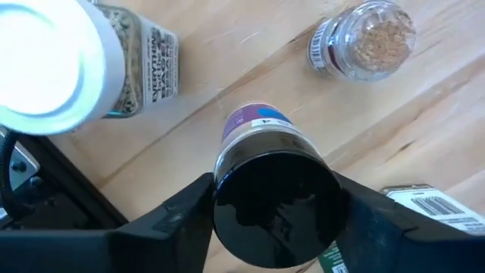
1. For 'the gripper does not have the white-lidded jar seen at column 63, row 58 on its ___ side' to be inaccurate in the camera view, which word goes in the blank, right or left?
left
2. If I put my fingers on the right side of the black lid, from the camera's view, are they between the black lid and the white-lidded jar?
no
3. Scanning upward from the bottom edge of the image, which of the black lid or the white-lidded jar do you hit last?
the white-lidded jar
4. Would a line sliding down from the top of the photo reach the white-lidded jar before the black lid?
yes
